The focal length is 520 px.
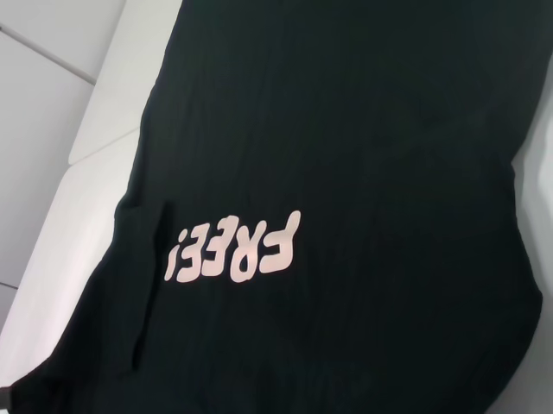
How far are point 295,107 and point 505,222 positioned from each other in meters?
0.222

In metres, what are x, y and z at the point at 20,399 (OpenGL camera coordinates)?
(-0.248, -0.182, -0.502)

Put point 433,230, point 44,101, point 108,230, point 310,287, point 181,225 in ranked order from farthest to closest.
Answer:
point 44,101 → point 108,230 → point 181,225 → point 310,287 → point 433,230

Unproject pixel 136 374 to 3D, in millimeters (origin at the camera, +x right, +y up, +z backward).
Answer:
(-122, -140, -444)

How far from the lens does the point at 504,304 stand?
9.48 inches

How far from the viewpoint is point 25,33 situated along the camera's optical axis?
0.895 meters

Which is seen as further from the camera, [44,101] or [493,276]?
[44,101]

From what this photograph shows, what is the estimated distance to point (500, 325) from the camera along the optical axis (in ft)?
0.782

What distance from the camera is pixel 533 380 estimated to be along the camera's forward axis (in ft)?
0.729

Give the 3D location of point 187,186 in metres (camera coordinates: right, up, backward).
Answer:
(-0.094, 0.022, -0.519)

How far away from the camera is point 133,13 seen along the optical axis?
939mm

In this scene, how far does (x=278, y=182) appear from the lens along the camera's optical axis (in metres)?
0.409

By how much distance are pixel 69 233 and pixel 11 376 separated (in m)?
0.194

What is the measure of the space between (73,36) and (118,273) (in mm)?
594

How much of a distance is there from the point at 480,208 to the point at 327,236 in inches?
4.11

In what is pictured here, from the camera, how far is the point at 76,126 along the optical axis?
952 millimetres

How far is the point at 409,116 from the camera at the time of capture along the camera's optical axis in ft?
1.092

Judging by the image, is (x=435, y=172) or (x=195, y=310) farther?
(x=195, y=310)

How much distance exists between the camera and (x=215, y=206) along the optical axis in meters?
0.465

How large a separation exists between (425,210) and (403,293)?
4.9 centimetres

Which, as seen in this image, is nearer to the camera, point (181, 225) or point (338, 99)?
point (338, 99)

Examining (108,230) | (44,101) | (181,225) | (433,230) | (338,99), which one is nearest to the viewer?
(433,230)

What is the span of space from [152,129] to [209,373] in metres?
0.360
